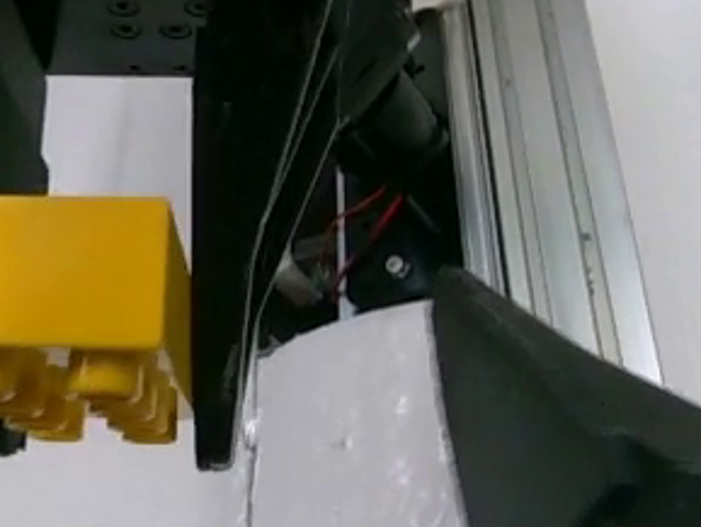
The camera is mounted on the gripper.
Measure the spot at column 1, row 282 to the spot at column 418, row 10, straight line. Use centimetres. 53.7 cm
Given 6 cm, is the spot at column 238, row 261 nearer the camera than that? No
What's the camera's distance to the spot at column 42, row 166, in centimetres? 17.5 cm
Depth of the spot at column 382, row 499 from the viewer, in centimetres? 48.4 cm
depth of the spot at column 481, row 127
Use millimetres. 568 mm
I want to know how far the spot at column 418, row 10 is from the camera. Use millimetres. 616 mm
